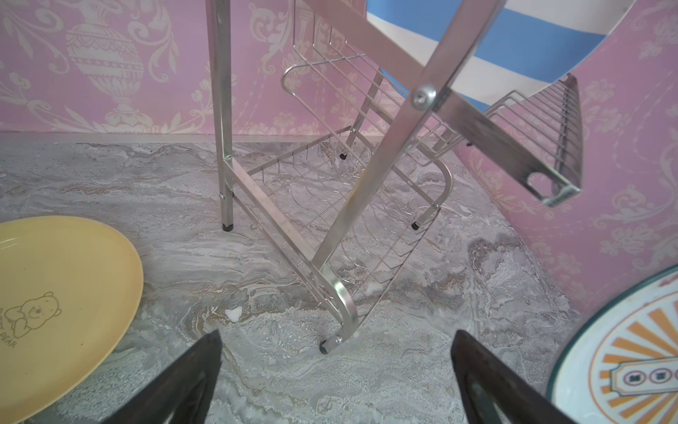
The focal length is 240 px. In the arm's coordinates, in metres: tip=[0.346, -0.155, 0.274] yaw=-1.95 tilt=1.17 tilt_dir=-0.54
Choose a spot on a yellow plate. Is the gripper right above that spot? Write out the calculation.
Yellow plate: pixel (71, 274)
Spot straight below the gripper: (260, 391)
Gap right in the image: about -0.237 m
Gap up in the image: about 0.103 m
Image right, in the arm's axes = (cos(yaw), sin(yaw)) = (cos(-1.95), sin(-1.95)) = (-0.370, -0.929)
Image up, in the arm's axes = (-sin(yaw), cos(yaw)) = (0.929, -0.370)
Move = gap right * image right + gap up * image up = -0.237 * (-0.370, -0.929) + 0.103 * (0.929, -0.370) = (0.183, 0.182) m
Target = tip + move = (0.346, -0.155) + (0.183, 0.182) = (0.529, 0.027) m
Length of the move = sqrt(0.183^2 + 0.182^2) = 0.258 m
Lined up (within 0.02 m)? 0.258 >= 0.02, so no
